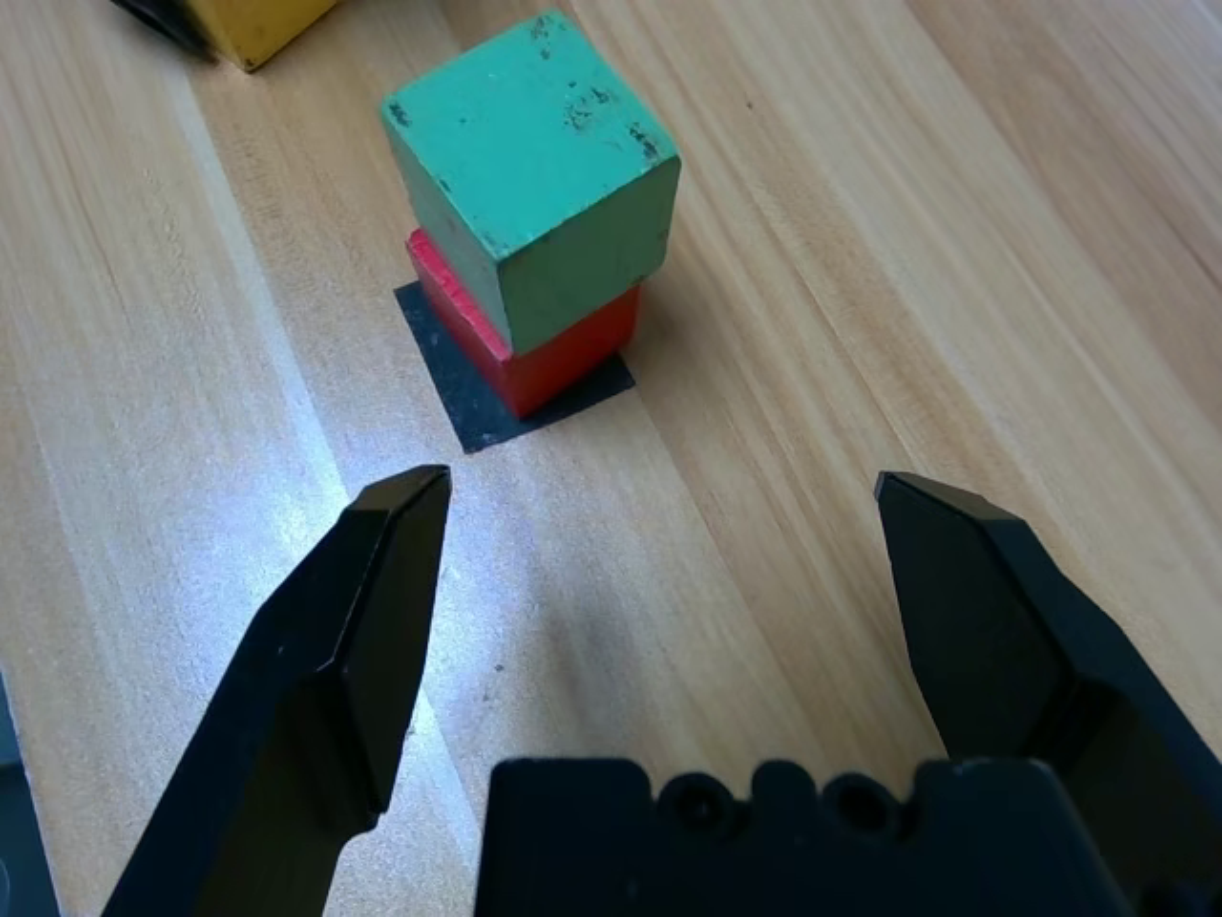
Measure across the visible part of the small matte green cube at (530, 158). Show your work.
Real size ≈ 5.5 cm
Opposite edges: (464, 53), (617, 294)
Size in pixels = √((617 - 464)² + (294 - 53)²) = 285 px
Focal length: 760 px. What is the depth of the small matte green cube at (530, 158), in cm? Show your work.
Distance = focal length · real size / size in pixels = 760 · 5.5 / 285 = 14.7 cm
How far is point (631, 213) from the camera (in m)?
0.143
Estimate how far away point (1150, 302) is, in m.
0.214
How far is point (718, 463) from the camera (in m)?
0.201
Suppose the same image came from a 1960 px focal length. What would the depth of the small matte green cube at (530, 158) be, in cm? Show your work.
Distance = focal length · real size / size in pixels = 1960 · 5.5 / 285 = 37.8 cm
